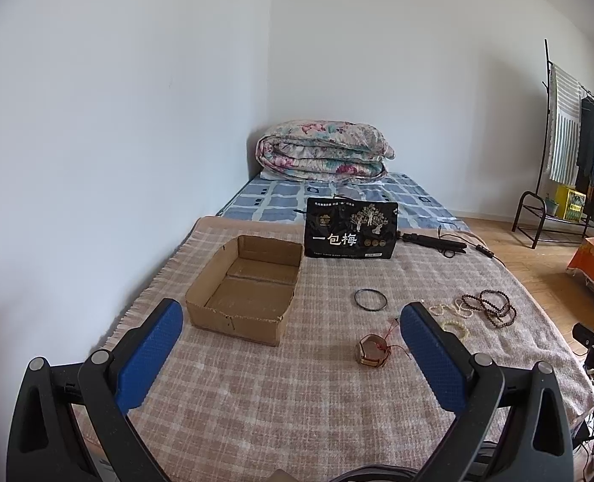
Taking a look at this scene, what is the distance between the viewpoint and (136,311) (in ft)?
1.407

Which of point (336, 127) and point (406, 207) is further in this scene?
point (336, 127)

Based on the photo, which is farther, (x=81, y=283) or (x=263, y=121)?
(x=263, y=121)

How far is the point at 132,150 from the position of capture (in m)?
0.429

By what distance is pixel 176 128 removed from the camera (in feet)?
1.916

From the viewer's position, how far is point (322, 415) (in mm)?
296

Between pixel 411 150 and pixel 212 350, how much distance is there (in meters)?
1.850

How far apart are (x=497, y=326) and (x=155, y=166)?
83.2 cm

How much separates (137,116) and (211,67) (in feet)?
1.438

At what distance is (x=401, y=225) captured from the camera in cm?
91.1

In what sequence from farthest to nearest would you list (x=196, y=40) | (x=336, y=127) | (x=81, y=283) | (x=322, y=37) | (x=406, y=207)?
1. (x=322, y=37)
2. (x=336, y=127)
3. (x=406, y=207)
4. (x=196, y=40)
5. (x=81, y=283)

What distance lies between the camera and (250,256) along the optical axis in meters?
0.627

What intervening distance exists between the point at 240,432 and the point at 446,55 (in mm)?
2273

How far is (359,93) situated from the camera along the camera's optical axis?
156.3 centimetres

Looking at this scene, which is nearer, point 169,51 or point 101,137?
point 101,137

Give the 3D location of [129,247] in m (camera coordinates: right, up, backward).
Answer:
(-0.344, -0.018, -0.459)

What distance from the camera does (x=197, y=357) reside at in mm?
367

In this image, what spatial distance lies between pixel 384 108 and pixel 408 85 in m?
0.268

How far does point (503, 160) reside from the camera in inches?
64.52

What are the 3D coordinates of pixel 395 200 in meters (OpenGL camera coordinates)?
(0.463, 0.185, -1.158)

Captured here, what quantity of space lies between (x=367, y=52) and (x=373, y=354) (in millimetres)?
1835

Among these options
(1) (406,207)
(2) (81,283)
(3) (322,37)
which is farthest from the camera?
(3) (322,37)

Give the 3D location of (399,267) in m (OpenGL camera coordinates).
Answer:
(0.261, -0.070, -0.628)
